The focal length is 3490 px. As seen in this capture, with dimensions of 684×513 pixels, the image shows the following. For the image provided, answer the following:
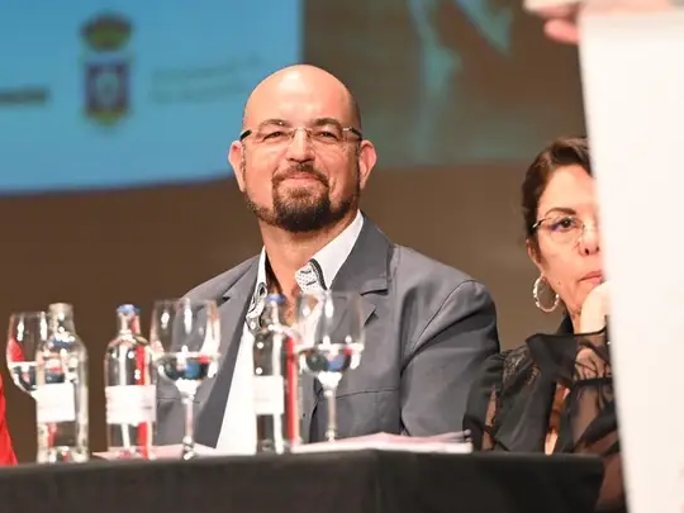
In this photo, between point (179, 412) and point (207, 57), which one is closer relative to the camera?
point (179, 412)

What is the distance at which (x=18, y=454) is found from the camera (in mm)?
9565

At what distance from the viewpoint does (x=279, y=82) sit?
6788mm

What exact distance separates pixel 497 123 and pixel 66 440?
179 inches

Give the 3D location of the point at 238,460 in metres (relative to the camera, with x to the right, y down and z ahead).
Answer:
(-0.11, 0.22, 3.69)

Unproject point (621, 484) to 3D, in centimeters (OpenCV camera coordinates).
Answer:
(38, 31, 469)

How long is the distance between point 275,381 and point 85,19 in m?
5.16

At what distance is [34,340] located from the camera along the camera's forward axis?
458cm

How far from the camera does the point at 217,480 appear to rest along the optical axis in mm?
3701

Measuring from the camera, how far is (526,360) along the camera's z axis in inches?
216

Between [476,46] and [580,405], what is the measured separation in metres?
3.84

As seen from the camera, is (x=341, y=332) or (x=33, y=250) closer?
(x=341, y=332)

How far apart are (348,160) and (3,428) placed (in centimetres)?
96

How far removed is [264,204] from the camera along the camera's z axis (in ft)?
22.0

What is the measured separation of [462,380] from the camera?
6.01 meters

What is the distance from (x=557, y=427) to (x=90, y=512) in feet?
5.06

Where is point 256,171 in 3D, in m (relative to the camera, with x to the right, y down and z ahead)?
(-0.17, -0.16, 6.75)

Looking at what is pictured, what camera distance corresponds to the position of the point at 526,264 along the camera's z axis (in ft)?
29.6

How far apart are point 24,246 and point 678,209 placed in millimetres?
6919

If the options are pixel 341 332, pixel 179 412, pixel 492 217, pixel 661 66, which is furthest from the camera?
pixel 492 217

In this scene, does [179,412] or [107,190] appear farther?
[107,190]

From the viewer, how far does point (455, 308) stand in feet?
20.0

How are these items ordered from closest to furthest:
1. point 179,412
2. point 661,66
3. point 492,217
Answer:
point 661,66 < point 179,412 < point 492,217
